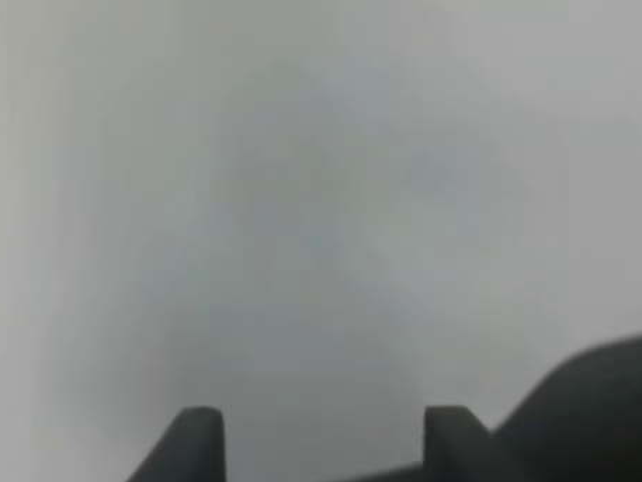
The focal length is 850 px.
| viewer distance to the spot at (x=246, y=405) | 30 centimetres |
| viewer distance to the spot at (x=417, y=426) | 29 centimetres |
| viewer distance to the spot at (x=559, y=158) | 30 centimetres |
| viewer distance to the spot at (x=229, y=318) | 30 centimetres |
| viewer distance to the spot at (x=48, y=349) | 31 centimetres |
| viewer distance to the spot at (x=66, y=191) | 32 centimetres |
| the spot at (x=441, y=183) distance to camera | 30 centimetres |
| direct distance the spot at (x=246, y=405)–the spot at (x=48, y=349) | 8 centimetres |
